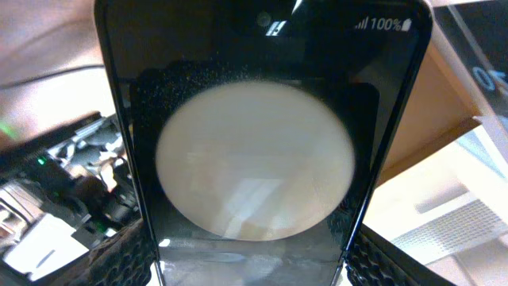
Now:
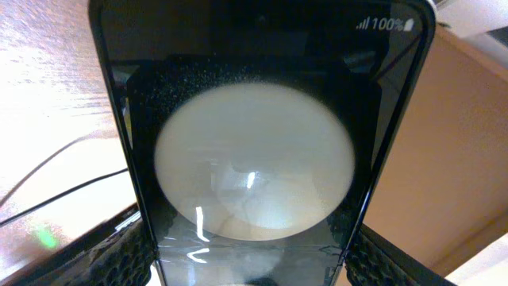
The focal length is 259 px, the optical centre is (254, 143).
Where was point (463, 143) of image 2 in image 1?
hidden
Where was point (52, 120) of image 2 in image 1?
out of view
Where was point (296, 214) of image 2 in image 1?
moved
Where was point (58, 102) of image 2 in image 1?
out of view
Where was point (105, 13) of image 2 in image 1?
on the gripper
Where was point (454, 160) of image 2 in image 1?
hidden
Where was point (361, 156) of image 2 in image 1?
on the gripper
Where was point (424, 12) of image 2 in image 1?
on the gripper
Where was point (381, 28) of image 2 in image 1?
on the gripper
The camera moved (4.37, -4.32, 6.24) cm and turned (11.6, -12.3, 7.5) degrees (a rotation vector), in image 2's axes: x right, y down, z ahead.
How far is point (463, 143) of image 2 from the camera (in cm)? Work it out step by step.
Match in image 1: hidden, so can't triangulate
Estimated depth ≈ 67.8 cm
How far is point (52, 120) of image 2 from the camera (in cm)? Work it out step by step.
Match in image 1: out of view, so can't triangulate
Estimated depth ≈ 22.9 cm
